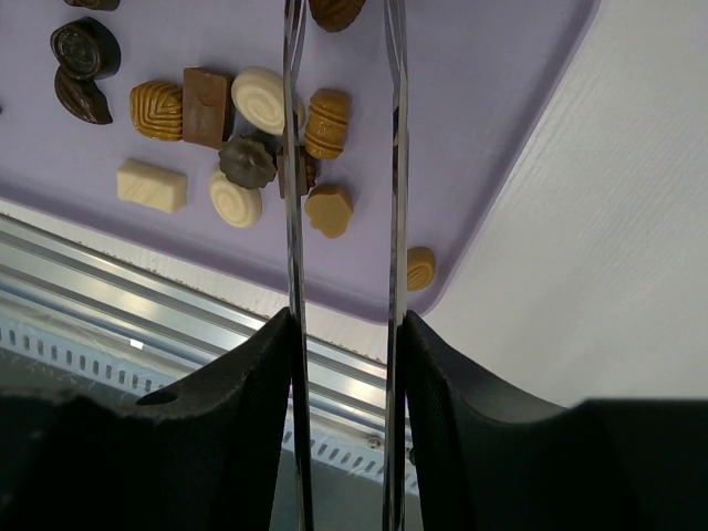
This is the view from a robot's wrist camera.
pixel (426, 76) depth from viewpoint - 20.7 centimeters
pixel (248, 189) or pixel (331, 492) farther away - pixel (331, 492)
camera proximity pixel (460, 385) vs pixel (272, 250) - pixel (460, 385)
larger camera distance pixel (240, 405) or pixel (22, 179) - pixel (22, 179)
